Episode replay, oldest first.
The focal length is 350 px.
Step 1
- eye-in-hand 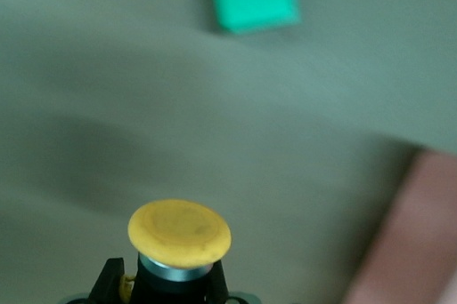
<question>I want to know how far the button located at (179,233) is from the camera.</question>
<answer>About 0.13 m.</answer>
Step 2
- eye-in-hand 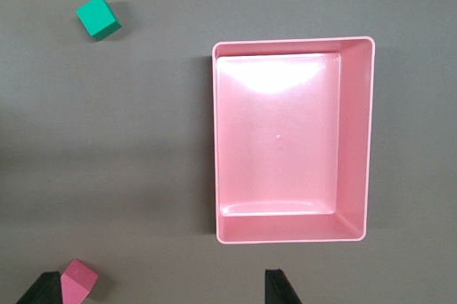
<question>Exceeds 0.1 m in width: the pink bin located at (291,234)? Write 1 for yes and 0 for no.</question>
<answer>1</answer>
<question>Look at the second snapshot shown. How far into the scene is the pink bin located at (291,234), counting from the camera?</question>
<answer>Somewhere near 0.58 m.</answer>
